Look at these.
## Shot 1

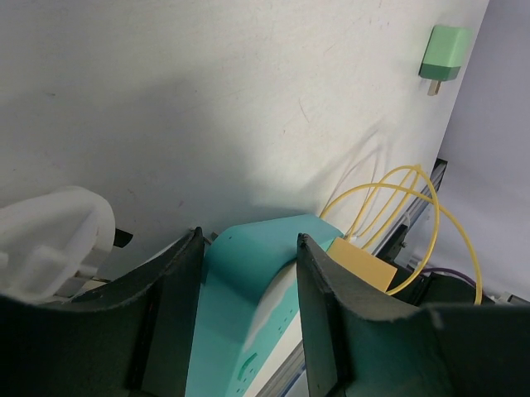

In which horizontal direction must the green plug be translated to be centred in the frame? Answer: left
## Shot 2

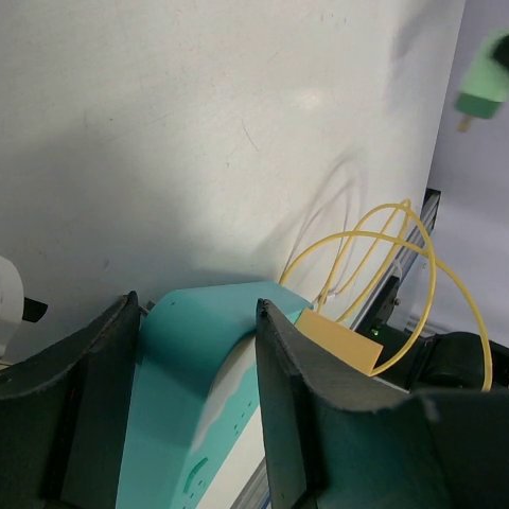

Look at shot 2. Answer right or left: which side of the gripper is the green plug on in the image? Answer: right
